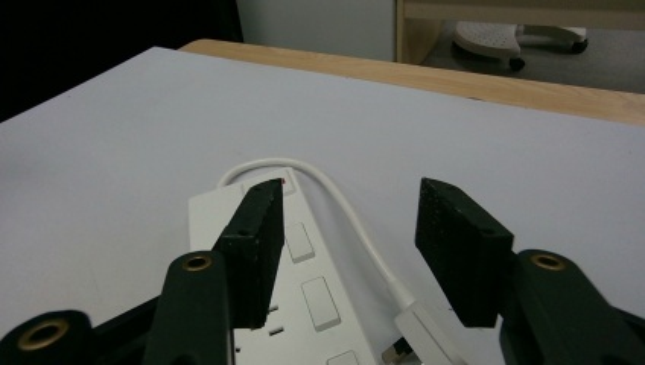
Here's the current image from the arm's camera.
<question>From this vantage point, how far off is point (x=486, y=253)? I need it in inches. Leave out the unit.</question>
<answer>2.8</answer>
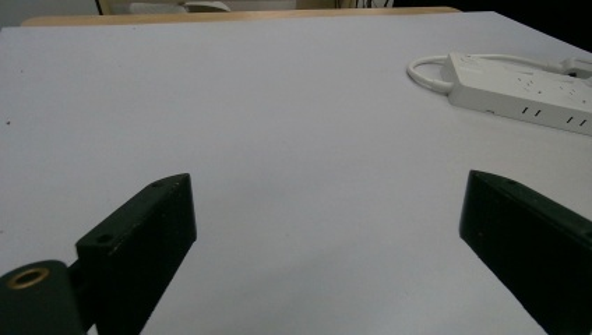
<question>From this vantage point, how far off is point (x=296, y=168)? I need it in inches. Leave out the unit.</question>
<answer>8.7</answer>
